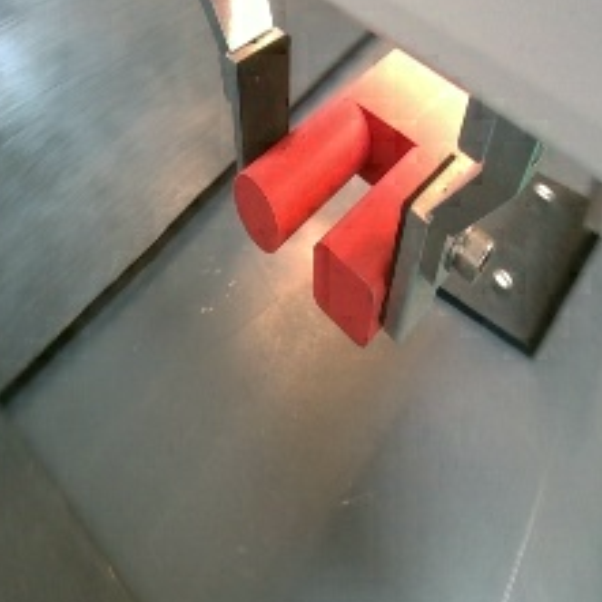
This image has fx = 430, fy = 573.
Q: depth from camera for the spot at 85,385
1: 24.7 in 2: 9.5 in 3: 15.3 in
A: 2
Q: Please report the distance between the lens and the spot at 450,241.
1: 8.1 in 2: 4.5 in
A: 2
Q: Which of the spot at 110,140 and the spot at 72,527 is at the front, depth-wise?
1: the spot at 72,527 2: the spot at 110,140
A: 1
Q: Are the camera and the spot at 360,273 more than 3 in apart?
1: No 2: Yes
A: 2
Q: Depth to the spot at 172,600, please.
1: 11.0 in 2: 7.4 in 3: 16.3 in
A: 2
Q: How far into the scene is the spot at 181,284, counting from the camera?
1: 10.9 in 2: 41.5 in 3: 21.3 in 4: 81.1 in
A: 1
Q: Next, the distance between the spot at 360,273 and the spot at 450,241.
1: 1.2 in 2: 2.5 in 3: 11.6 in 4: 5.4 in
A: 1
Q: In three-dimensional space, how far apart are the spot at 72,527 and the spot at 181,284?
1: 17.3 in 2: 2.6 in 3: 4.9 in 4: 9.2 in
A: 3
